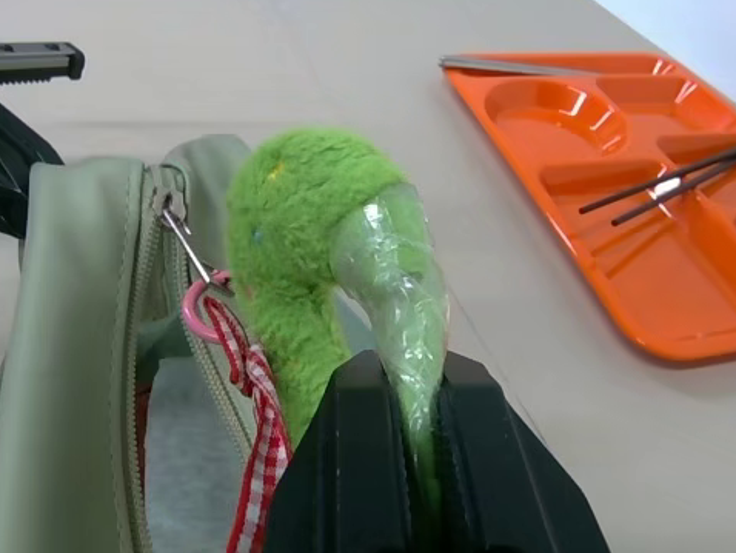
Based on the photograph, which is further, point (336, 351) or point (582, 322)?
point (582, 322)

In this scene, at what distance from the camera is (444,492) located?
6.8cm

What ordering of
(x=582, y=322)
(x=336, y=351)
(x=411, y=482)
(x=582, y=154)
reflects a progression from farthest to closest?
1. (x=582, y=154)
2. (x=582, y=322)
3. (x=336, y=351)
4. (x=411, y=482)

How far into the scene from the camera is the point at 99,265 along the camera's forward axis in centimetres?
14.0

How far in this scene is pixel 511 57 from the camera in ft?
1.889

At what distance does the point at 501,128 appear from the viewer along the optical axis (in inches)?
19.56

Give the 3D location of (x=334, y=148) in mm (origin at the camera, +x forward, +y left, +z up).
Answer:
(102, 5, 21)

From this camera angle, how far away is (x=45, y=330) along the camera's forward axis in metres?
0.126

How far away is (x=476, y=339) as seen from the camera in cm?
33.9

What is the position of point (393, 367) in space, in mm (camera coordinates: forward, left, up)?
(80, -3, -12)

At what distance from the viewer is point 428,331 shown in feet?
0.272

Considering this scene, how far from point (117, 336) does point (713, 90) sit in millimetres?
599

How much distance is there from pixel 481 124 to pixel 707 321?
216mm

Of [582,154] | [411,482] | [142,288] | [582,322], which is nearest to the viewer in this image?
[411,482]

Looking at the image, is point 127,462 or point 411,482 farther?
point 127,462

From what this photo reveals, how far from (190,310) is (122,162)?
5.0 centimetres

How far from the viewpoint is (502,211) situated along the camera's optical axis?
16.70 inches

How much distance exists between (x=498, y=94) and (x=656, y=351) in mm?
272

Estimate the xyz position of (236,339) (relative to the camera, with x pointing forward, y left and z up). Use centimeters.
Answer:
(13.0, 2.8, -1.4)

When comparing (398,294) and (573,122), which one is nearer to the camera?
(398,294)

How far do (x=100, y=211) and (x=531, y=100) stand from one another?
0.458 meters

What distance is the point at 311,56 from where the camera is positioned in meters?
0.557
